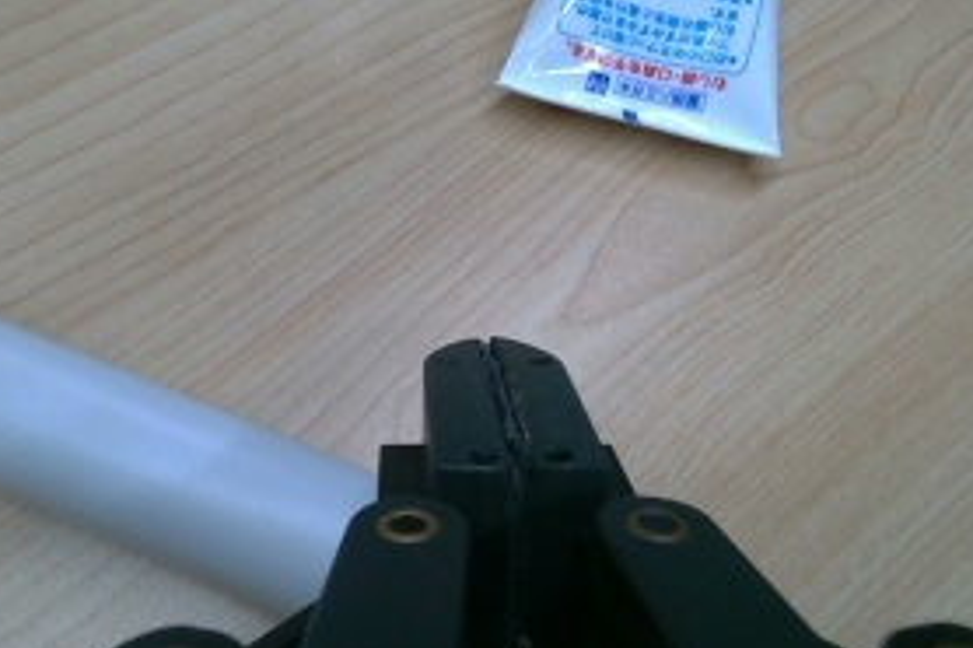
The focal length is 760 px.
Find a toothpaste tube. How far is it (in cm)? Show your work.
Location: (645, 47)
Opposite edges: (516, 49), (775, 49)
Size in the image = 775 - 516 = 259 px
Actual size ≈ 5.5 cm
Distance from the camera = focal length · actual size / size in the image = 760 · 5.5 / 259 = 16.1 cm
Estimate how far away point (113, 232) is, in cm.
15.3
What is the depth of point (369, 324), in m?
0.15
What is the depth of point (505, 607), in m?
0.08
